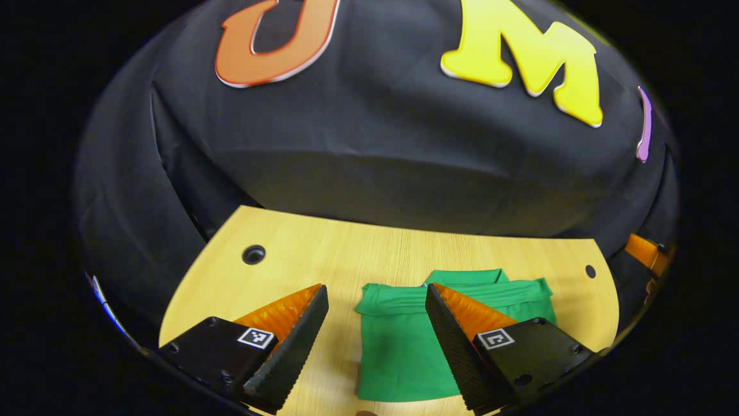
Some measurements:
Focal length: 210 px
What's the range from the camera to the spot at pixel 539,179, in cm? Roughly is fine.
about 25 cm
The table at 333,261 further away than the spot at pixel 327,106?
yep
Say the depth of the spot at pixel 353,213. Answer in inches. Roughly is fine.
about 15 in
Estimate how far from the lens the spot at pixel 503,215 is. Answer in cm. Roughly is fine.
about 33 cm
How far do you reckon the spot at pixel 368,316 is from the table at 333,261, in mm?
about 124 mm
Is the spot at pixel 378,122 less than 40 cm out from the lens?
yep
